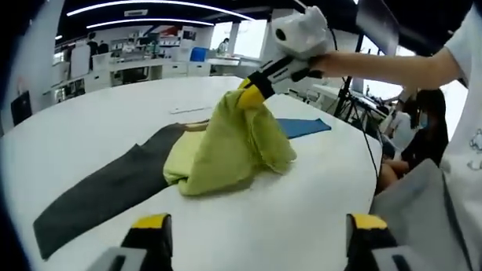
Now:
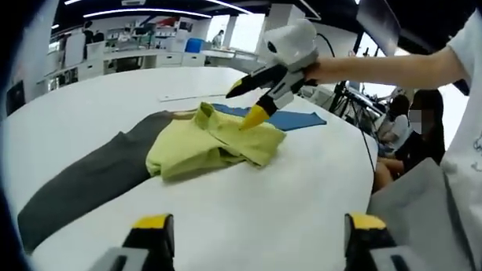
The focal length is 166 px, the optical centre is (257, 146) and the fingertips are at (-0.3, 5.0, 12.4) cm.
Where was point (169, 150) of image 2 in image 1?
[184, 160]
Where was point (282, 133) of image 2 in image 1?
[290, 141]
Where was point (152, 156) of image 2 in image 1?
[168, 166]
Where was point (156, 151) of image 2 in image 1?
[171, 161]
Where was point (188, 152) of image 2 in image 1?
[203, 162]
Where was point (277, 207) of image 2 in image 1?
[287, 212]
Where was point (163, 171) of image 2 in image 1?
[181, 180]
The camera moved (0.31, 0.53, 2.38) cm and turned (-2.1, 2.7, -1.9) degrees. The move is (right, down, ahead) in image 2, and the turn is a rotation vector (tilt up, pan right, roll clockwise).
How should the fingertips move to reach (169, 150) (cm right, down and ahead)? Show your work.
Same point in image 1: (184, 160)
Lens distortion: small
With the camera's turn undone = (184, 160) rotated by (2.1, -2.7, 1.9) degrees = (174, 152)
Parallax in x = 174 - 169 = 5 px, too small to triangulate
Depth by eye ≈ 25.9 cm
Right of the camera ≈ -15.2 cm
Down from the camera ≈ 0.6 cm
Offset = (right, down, depth) - fingertips = (-15.2, 0.6, 25.9) - (-0.3, 5.0, 12.4) = (-14.9, -4.4, 13.5) cm
Between the fingers? no
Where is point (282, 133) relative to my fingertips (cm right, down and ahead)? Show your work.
Same point in image 1: (290, 141)
Lens distortion: small
With the camera's turn undone = (290, 141) rotated by (2.1, -2.7, 1.9) degrees = (282, 136)
Parallax in y = 136 - 133 = 3 px, too small to triangulate
Depth by eye ≈ 33.6 cm
Right of the camera ≈ 5.2 cm
Down from the camera ≈ -2.8 cm
Offset = (right, down, depth) - fingertips = (5.2, -2.8, 33.6) - (-0.3, 5.0, 12.4) = (5.5, -7.8, 21.2) cm
Between the fingers? no
